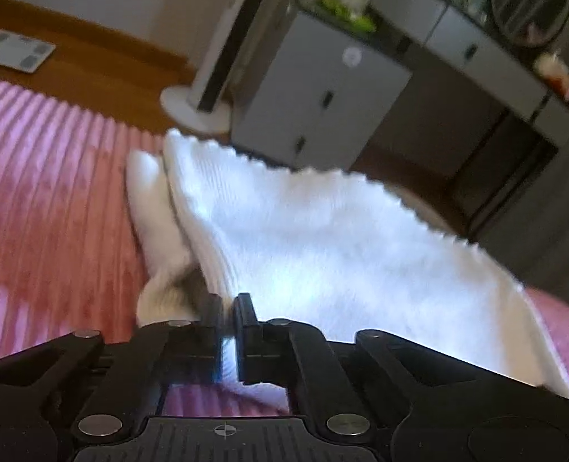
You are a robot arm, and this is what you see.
The distance from the camera to the point at (348, 428) is sixty-four millimetres.
The distance separating the point at (261, 187) and the point at (515, 266) is roughly one thousand five hundred eighteen millimetres.
The distance of the point at (288, 74) from the point at (185, 31) is about five hundred sixty-one millimetres.
Between the point at (357, 39) and the point at (515, 266), the nearer to the camera turns out to be the point at (357, 39).
In this photo, of the point at (185, 31) and the point at (288, 74), the more distant one is the point at (185, 31).
The point at (261, 187) is at a depth of three hundred forty millimetres.
The point at (122, 53) and the point at (357, 39) sit about nine hundred nineteen millimetres from each other.
The z-distance from the camera to the point at (122, 53) is one thousand four hundred thirty-eight millimetres.
